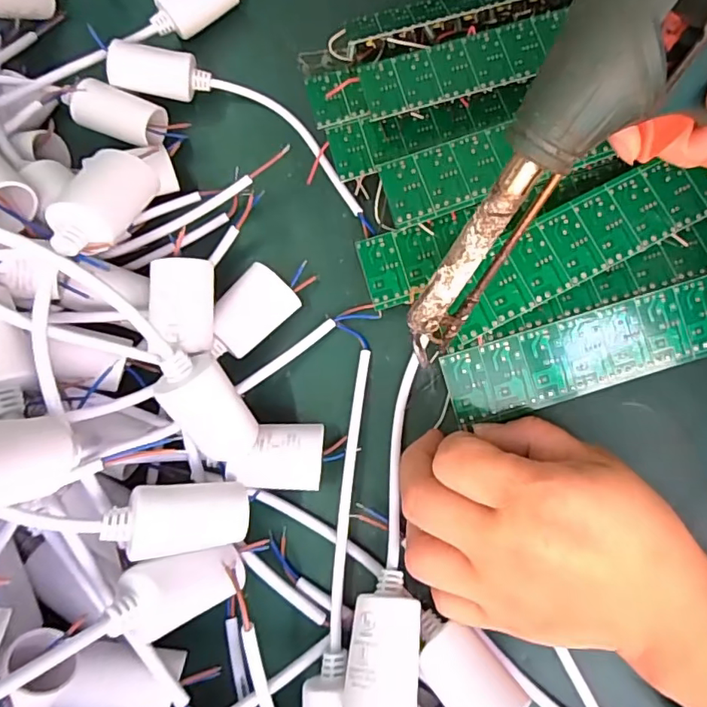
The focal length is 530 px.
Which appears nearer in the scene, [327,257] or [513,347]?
[513,347]

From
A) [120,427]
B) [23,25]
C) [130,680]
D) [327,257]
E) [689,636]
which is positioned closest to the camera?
[689,636]

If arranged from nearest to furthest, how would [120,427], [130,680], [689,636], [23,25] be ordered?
[689,636]
[130,680]
[120,427]
[23,25]

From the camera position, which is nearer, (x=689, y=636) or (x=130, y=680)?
(x=689, y=636)

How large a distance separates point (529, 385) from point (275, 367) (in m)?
0.129

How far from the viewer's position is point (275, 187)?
0.317 metres

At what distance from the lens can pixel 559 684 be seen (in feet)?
0.841

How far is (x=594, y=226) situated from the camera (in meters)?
0.244

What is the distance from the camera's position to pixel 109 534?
0.758 feet

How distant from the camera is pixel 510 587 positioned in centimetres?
21.7

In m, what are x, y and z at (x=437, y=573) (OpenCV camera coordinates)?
(0.037, 0.089, 0.231)

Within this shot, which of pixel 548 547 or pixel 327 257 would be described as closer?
pixel 548 547

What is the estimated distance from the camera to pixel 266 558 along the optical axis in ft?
0.899

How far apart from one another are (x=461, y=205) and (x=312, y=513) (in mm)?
173

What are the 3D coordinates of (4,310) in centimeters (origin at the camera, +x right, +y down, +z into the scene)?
(-13.7, -2.0, 23.3)

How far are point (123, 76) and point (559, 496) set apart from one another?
12.66 inches

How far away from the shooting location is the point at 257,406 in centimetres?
29.5

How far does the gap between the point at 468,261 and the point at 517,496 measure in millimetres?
95

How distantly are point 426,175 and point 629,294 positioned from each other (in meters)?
0.121

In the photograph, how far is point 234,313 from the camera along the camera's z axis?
0.927ft

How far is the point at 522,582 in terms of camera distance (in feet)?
0.701

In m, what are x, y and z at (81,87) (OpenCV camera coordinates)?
(-0.148, -0.150, 0.299)

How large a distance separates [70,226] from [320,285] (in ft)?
0.395
